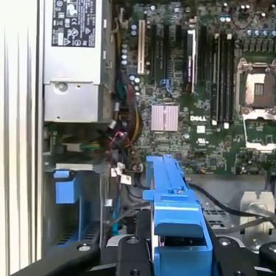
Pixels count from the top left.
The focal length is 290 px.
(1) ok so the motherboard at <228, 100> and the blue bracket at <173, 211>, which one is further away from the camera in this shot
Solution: The motherboard.
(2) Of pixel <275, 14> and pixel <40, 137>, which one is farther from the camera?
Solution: Pixel <275, 14>.
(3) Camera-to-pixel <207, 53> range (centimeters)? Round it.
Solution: 48 centimeters.
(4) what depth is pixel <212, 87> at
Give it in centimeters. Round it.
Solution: 48 centimeters.
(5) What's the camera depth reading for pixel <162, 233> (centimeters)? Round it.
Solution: 12 centimeters.
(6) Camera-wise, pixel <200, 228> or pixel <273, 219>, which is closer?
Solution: Pixel <200, 228>.
